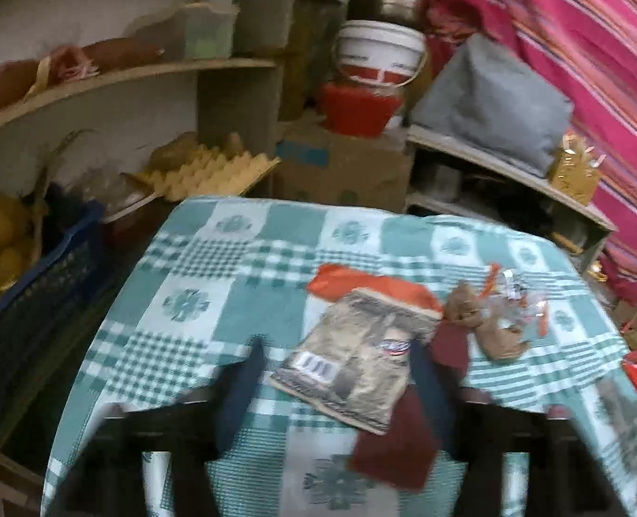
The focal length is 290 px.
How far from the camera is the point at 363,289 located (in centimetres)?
28.1

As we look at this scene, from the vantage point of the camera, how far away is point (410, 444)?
168 millimetres

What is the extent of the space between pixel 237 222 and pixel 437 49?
106.9 centimetres

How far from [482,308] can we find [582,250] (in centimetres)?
65.5

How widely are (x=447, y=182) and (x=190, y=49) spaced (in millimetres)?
804

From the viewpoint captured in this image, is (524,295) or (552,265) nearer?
(524,295)

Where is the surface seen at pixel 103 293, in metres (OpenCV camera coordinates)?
(-0.322, 0.049, 0.343)

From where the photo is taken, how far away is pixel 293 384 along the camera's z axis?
0.209 m

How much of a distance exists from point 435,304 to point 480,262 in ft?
0.528

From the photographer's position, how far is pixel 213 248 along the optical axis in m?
0.337

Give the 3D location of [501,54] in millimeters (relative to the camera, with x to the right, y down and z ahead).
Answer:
(547, -641, 588)

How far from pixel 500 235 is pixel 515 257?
2.00 inches

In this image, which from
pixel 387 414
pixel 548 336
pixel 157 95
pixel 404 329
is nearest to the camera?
pixel 387 414

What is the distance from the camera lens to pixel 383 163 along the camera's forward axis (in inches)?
26.21

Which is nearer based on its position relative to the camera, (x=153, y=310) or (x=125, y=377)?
(x=125, y=377)

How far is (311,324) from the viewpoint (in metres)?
0.265

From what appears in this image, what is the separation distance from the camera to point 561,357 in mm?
243

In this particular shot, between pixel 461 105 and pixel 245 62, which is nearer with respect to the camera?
pixel 245 62

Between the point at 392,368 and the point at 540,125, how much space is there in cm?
86.6

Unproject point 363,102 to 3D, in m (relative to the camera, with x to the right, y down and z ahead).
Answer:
(0.112, -0.406, 0.671)

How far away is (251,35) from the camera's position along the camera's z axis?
55.1cm

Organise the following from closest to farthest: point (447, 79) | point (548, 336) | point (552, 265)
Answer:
point (548, 336), point (552, 265), point (447, 79)

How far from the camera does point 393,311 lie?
25.2cm
